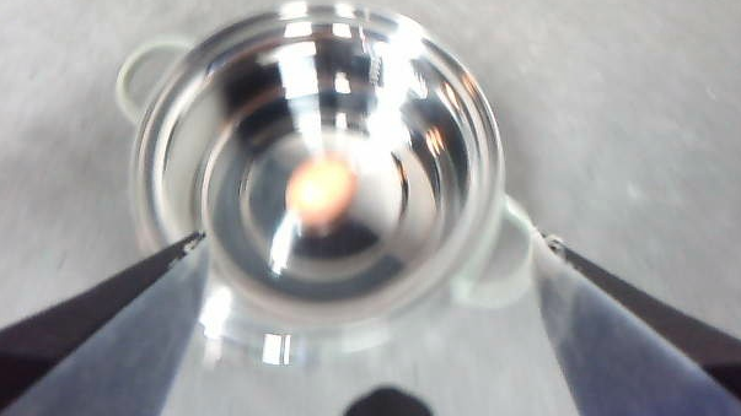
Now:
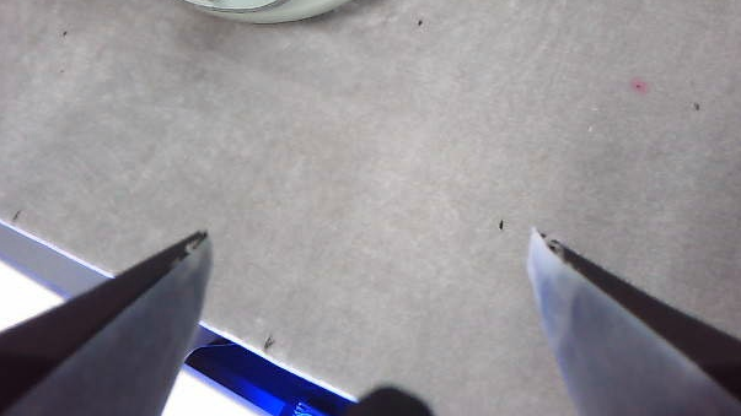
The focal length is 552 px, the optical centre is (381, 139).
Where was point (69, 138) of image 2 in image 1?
hidden
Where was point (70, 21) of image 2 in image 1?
[70, 252]
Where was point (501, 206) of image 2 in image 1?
out of view
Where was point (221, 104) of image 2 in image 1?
[203, 413]
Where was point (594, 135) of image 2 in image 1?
out of view
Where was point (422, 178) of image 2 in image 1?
out of view
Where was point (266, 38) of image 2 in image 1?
hidden
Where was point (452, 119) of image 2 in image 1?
out of view
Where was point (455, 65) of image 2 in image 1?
out of view
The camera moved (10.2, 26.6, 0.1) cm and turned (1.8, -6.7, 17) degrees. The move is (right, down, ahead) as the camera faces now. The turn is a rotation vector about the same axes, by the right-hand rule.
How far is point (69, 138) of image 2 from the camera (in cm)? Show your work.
Match in image 1: hidden, so can't triangulate
Depth by eye ~ 42.3 cm
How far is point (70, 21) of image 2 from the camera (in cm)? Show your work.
Match in image 1: (70, 252)
Lens distortion: small
Without the rotation = (70, 252) rotated by (-1.8, 6.7, -17) degrees = (193, 337)
Shift in y = 337 - 21 = 316 px
Pixels from centre = 337 - 139 = 198 px
Depth = (focal length * move down - pixels from centre * move ahead) / shift = (552 * 26.6 - 198 * 0.1) / 316 = (14683.2 - 19.8) / 316 = 14663.4 / 316 = 46.4 cm
